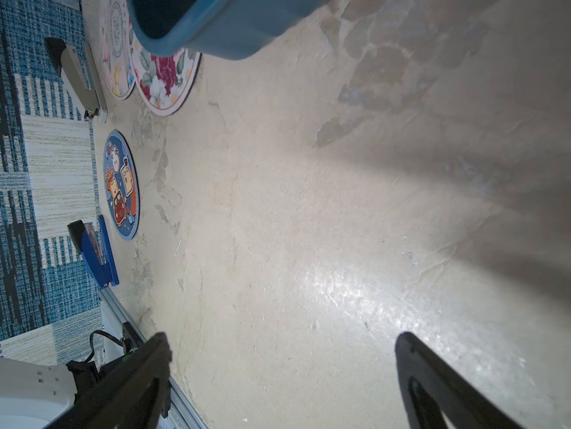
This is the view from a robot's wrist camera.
Between the spot at pixel column 375, row 224 and the spot at pixel column 146, row 271, the one that lies farther from the camera is the spot at pixel column 146, row 271.
As for the spot at pixel column 56, row 121 and the spot at pixel column 89, row 204, the farther away is the spot at pixel column 89, row 204.
For the spot at pixel column 513, row 378 versus the spot at pixel column 392, row 340, the deeper object is the spot at pixel column 392, row 340.
The spot at pixel column 435, row 334 has a depth from the camera of 0.13 metres.
The spot at pixel column 146, row 271 lies at a distance from the spot at pixel column 435, row 334 of about 0.43 metres.
